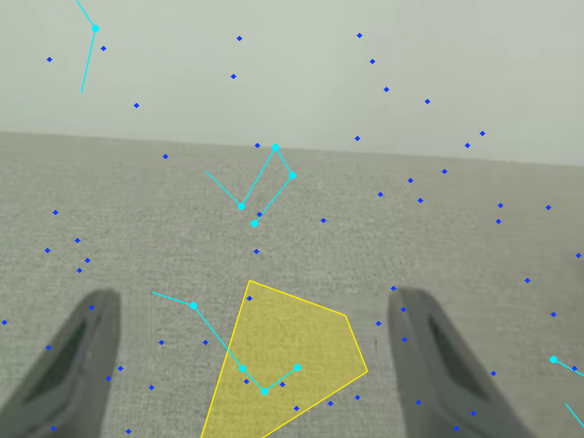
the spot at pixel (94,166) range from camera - 41.4 cm
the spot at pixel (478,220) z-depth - 38.2 cm
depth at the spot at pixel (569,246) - 36.5 cm
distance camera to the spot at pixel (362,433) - 23.3 cm
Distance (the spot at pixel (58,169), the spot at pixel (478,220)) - 25.0 cm
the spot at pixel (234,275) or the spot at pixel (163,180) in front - The spot at pixel (234,275)
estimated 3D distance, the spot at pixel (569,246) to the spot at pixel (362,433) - 18.9 cm
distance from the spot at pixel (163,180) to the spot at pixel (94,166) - 4.9 cm
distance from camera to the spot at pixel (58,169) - 40.6 cm
